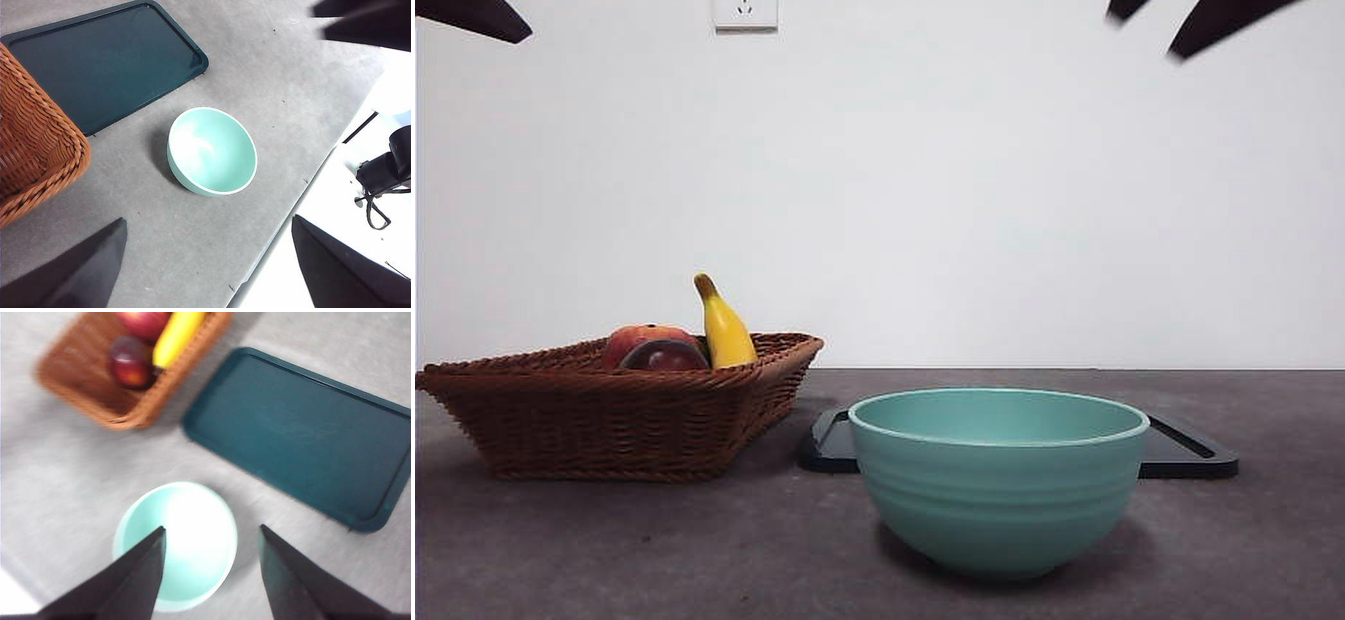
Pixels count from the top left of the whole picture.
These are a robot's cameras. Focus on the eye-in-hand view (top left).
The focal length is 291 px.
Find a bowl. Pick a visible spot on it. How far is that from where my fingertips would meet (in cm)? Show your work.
Where the fingertips would meet: pixel (212, 224), depth ≈ 12.3 cm
Bowl: pixel (212, 150), depth ≈ 42.9 cm
Forward = object depth - fingertip depth = 42.9 - 12.3 = 30.6 cm
Right of the fingertips ≈ 0.2 cm
Down from the fingertips ≈ -3.5 cm
Straight-line distance = √(forward² + right² + down²) = √(30.6² + 0.2² + (-3.5)²) = 30.8 cm
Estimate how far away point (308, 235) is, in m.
0.102
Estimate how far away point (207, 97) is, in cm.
47.1
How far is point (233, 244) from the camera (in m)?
0.376
